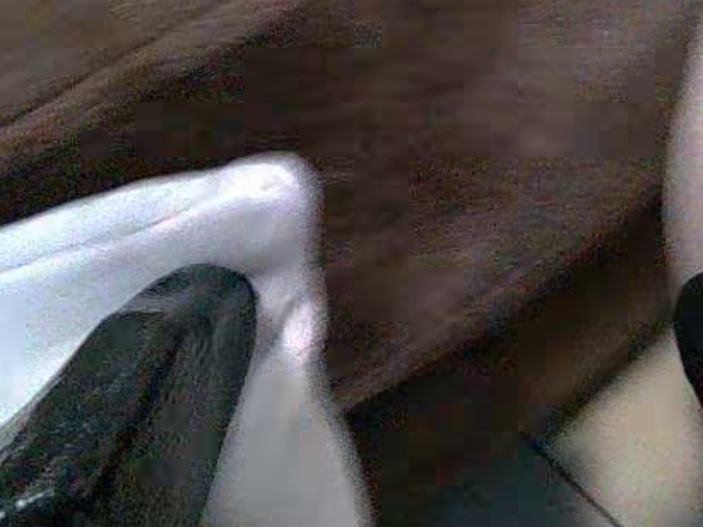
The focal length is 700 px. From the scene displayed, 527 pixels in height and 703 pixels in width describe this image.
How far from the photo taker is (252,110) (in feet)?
0.365

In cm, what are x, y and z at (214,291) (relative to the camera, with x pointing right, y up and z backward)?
(-1.9, -0.4, -9.9)

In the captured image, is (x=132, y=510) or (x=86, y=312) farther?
(x=86, y=312)

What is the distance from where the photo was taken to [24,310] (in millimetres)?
96

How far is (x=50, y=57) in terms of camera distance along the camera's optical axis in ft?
0.332

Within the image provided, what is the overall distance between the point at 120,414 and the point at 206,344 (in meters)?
0.021

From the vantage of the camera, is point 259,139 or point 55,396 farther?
point 259,139

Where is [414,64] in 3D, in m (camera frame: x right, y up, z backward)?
(0.011, 0.036, -0.126)

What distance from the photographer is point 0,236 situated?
0.333 feet

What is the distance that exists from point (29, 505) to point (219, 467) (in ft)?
0.162

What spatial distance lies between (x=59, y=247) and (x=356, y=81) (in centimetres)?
5.3

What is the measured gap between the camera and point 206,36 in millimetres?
105

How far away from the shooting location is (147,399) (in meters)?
0.071

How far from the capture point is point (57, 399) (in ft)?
0.227

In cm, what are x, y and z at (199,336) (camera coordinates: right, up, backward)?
(-1.7, -0.8, -8.3)

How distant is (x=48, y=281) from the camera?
97mm

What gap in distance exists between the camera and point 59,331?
0.097 m

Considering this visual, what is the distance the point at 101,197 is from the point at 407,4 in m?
0.059

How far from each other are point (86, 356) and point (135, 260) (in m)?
0.031

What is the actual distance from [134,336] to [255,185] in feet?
0.123

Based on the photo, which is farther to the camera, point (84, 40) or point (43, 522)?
point (84, 40)
